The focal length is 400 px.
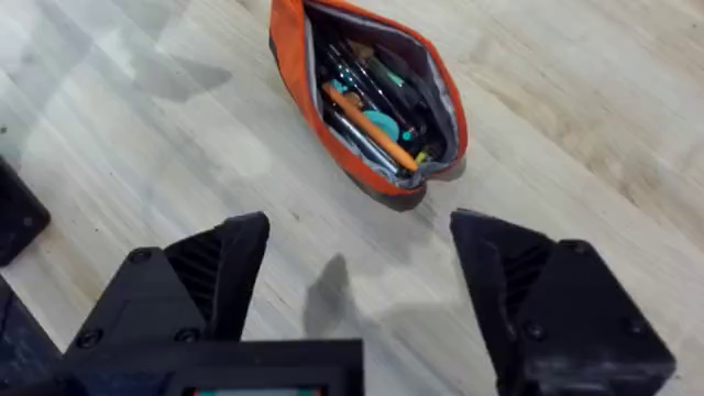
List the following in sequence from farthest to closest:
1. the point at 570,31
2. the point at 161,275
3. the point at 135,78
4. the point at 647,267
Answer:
1. the point at 135,78
2. the point at 570,31
3. the point at 647,267
4. the point at 161,275

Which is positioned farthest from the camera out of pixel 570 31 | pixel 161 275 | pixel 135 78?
pixel 135 78

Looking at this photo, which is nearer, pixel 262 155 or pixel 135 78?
pixel 262 155

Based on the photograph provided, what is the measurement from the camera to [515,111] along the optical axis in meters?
0.378

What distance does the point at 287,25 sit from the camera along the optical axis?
338 millimetres

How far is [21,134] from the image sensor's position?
0.422 metres

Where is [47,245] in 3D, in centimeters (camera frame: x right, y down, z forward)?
(-30.3, 5.3, 39.4)

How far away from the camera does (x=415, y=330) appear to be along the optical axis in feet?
1.137

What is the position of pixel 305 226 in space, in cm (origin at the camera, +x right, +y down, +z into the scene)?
(-4.8, 3.2, 37.4)

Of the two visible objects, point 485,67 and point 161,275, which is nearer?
point 161,275

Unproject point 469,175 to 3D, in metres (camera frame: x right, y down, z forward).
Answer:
(0.103, -0.015, 0.370)

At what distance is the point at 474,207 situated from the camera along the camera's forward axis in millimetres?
363

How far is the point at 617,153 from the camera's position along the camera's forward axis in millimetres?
361

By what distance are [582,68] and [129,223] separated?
45.9cm

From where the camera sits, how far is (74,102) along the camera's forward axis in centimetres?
42.4

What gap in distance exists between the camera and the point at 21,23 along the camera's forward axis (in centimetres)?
45.0

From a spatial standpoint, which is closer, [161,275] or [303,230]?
[161,275]

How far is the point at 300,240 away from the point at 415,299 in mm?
116

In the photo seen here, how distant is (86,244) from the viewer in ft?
1.280

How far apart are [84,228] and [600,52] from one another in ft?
1.728

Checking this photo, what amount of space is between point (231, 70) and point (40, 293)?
0.284 m

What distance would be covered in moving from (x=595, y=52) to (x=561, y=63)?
0.111 feet

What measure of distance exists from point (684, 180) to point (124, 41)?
0.564m
